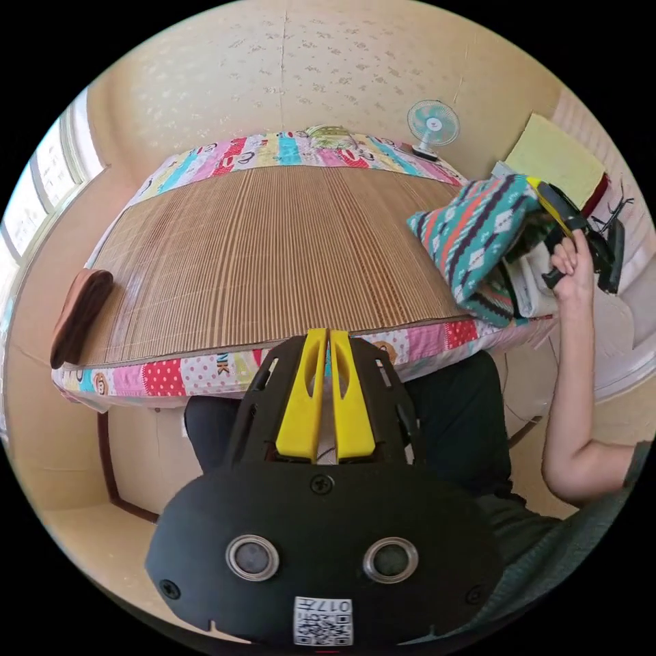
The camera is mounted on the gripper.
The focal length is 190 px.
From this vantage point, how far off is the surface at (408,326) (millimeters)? Estimated at 479 mm.
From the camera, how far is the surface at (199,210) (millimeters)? Roughly 612 mm.
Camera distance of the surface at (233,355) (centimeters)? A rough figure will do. 41 cm, roughly.
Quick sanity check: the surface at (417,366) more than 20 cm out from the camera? Yes
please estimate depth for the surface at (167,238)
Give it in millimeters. Roughly 542 mm from the viewpoint.
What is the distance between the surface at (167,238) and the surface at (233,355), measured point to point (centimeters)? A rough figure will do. 61 cm or so.
